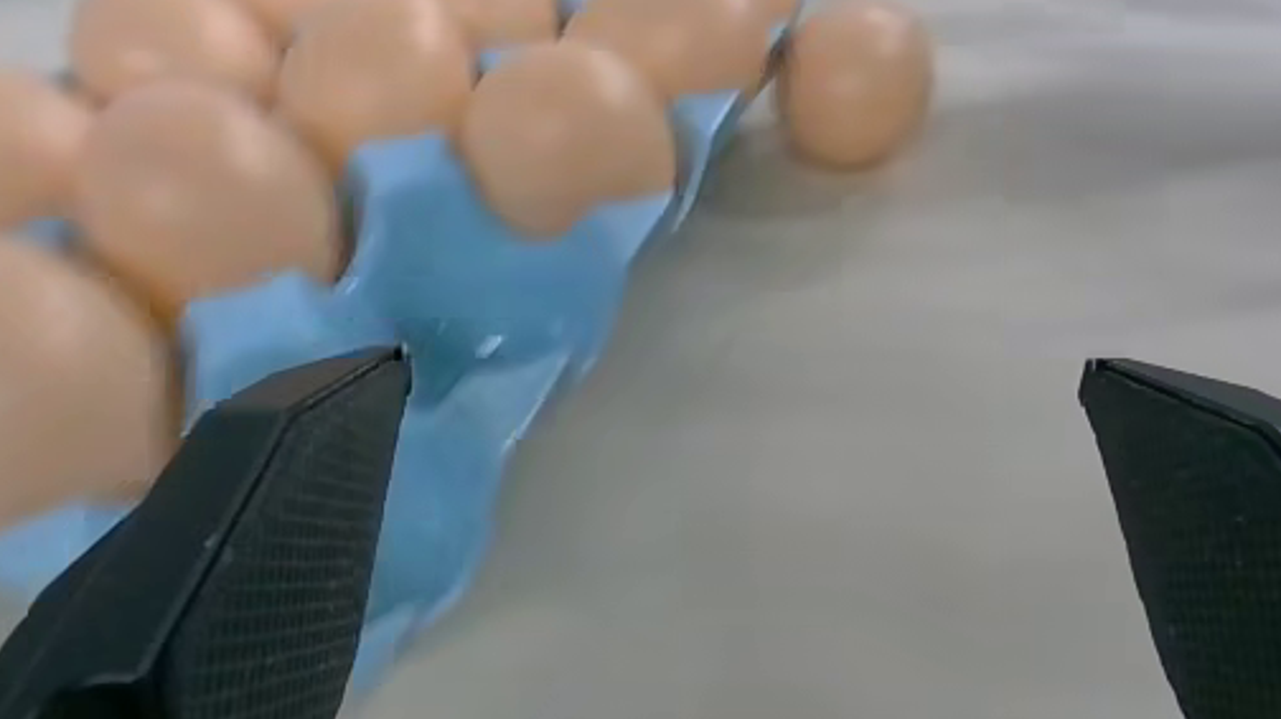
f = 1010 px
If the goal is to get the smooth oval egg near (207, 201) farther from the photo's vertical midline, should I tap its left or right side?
right
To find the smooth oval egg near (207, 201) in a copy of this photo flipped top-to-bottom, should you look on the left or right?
left
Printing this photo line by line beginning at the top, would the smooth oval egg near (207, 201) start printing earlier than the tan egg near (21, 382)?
yes
